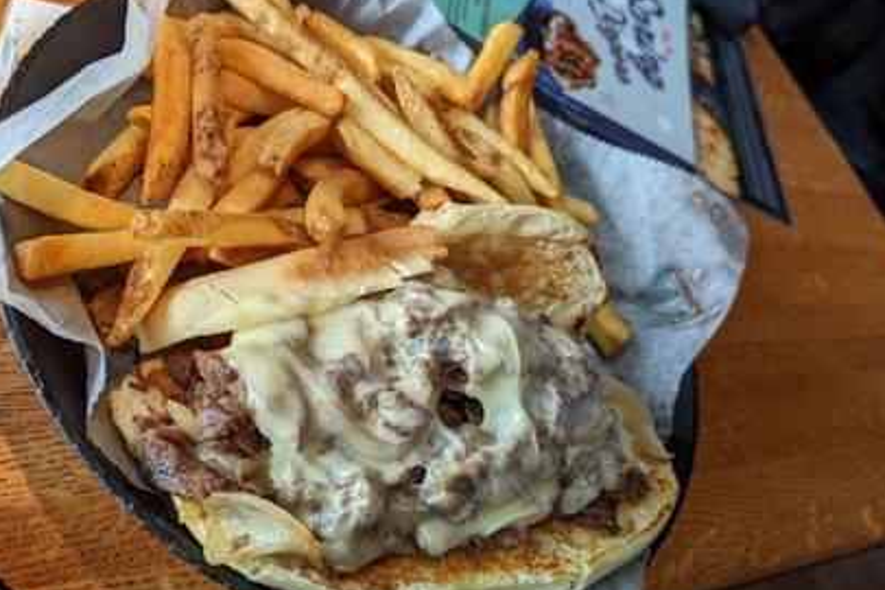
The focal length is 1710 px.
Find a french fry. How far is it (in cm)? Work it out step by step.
Location: (169, 112)
Opposite edges: (160, 202), (178, 18)
Size in pixels = √((178 − 160)² + (202 − 18)²) = 185 px
Actual size ≈ 6.3 cm
Distance = focal length × actual size / size in pixels = 1710 × 6.3 / 185 = 58.2 cm
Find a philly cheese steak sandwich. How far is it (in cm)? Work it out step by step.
Location: (403, 418)
Opposite edges: (110, 396), (661, 444)
Size in pixels = √((661 − 110)² + (444 − 396)²) = 553 px
Actual size ≈ 17.8 cm
Distance = focal length × actual size / size in pixels = 1710 × 17.8 / 553 = 55.0 cm
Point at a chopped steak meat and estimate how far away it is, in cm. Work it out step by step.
Location: (210, 427)
Opposite edges: (178, 352), (215, 490)
Size in pixels = √((215 − 178)² + (490 − 352)²) = 143 px
Actual size ≈ 4.5 cm
Distance = focal length × actual size / size in pixels = 1710 × 4.5 / 143 = 53.8 cm
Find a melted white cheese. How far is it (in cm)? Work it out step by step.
Location: (400, 435)
Opposite edges: (252, 409), (615, 435)
Size in pixels = √((615 − 252)² + (435 − 409)²) = 364 px
Actual size ≈ 11.6 cm
Distance = focal length × actual size / size in pixels = 1710 × 11.6 / 364 = 54.5 cm
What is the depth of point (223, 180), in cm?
59.2
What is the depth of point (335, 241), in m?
0.57
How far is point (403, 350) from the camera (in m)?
0.55
